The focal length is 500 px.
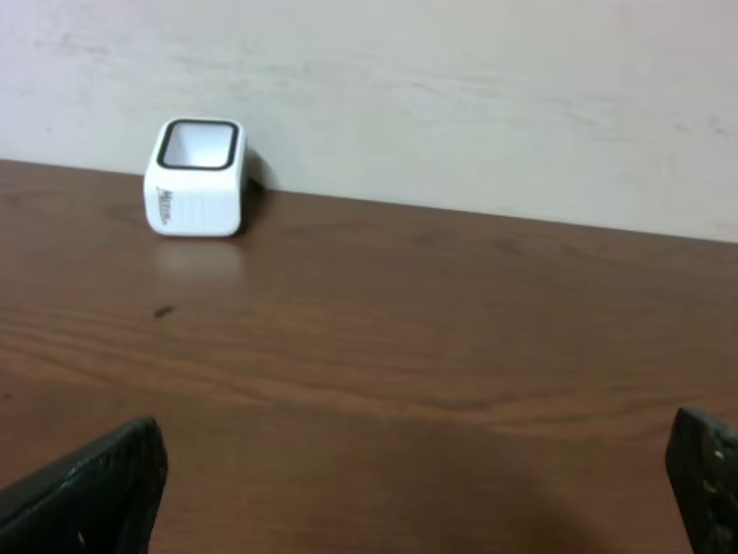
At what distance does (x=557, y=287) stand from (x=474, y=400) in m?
0.184

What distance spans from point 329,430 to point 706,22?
0.506m

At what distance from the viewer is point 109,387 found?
0.331m

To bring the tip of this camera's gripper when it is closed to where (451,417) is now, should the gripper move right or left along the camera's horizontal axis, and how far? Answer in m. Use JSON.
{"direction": "right", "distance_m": 0.047}

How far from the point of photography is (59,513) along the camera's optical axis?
2.82 inches

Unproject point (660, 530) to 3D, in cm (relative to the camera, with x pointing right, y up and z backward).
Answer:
(15.8, -13.8, -25.8)

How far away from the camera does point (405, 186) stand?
0.583 meters

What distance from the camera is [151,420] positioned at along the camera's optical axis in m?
0.097

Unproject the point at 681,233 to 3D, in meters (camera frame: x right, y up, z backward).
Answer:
(0.371, 0.052, -0.561)

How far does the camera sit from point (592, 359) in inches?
14.80

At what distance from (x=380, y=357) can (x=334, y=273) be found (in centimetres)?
12.2

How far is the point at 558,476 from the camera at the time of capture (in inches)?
11.23

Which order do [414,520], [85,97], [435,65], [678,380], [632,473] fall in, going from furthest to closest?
[85,97]
[435,65]
[678,380]
[632,473]
[414,520]

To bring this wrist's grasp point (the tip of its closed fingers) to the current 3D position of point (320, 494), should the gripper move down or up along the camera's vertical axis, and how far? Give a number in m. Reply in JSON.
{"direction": "down", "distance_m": 0.083}

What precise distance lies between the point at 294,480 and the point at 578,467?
0.168m

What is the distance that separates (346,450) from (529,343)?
0.176 meters

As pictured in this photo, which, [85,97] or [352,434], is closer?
[352,434]

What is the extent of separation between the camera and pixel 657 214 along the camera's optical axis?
21.81 inches

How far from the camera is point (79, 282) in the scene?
428 millimetres

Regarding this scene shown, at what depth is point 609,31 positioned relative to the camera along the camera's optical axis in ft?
1.533

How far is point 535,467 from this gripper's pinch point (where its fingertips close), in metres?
0.231

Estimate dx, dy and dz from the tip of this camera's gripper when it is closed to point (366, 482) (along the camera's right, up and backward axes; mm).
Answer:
(-8, -80, -184)

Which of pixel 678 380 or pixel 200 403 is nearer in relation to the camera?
pixel 200 403

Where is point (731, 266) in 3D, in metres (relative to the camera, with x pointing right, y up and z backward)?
(0.400, 0.011, -0.518)

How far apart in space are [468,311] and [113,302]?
0.286 meters

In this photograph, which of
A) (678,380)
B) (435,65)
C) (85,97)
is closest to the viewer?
(678,380)

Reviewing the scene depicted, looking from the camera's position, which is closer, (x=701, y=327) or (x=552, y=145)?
(x=701, y=327)
